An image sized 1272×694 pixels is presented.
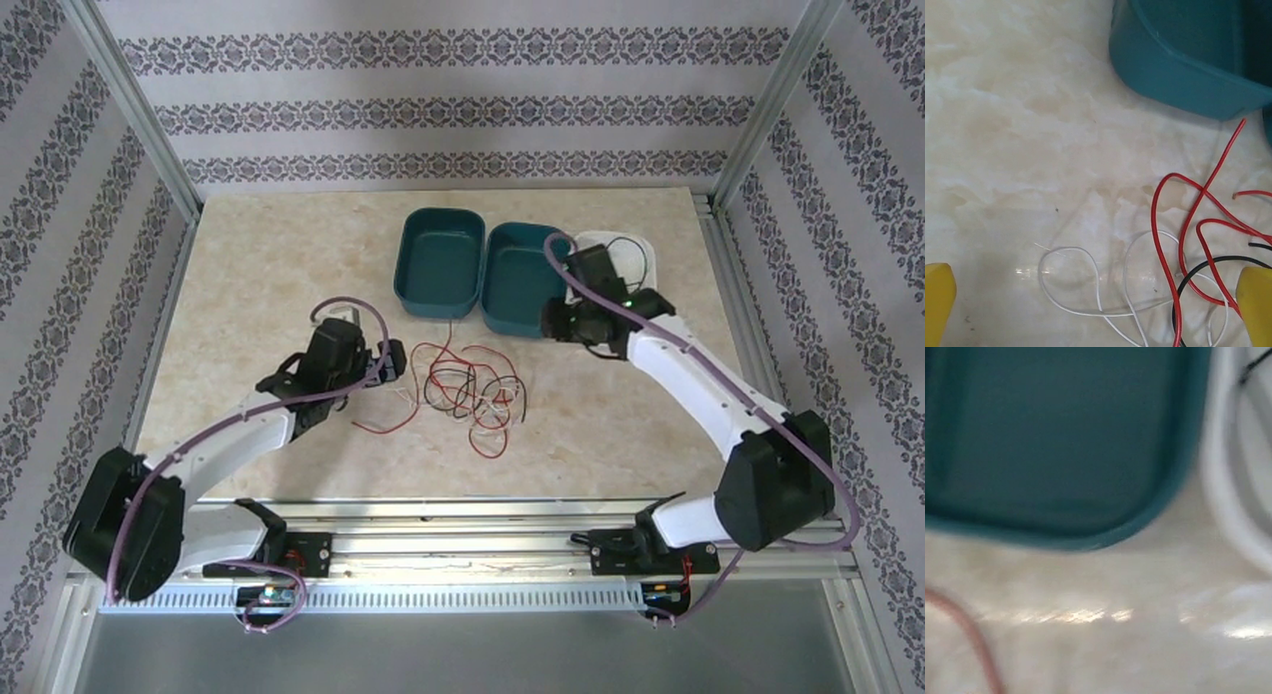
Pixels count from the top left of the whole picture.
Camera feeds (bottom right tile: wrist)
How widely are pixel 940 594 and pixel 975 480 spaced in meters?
0.065

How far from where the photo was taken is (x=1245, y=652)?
22.8 centimetres

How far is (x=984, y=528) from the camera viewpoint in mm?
184

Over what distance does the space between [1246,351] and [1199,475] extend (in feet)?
0.223

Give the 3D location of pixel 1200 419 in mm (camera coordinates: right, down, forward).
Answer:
(38, -37, 180)

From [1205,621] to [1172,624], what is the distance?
0.016 metres

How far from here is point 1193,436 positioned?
17.9 centimetres

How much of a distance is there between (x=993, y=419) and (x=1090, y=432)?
5.5 cm

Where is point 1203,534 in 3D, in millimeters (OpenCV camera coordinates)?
(52, 7, 238)

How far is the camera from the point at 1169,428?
23.5 cm

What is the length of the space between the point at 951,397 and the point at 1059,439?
68mm

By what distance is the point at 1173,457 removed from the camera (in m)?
0.193

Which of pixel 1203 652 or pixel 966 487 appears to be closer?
pixel 1203 652

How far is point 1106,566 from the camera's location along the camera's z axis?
24.1 centimetres

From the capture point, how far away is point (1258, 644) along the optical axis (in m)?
0.228

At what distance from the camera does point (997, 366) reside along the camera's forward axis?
260 millimetres

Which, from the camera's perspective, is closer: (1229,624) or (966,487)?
(1229,624)

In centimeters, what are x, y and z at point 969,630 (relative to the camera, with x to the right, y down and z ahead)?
(-6.9, 5.9, 24.3)

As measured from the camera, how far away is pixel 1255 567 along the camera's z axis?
23.3 cm

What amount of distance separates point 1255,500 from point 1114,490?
0.228 feet
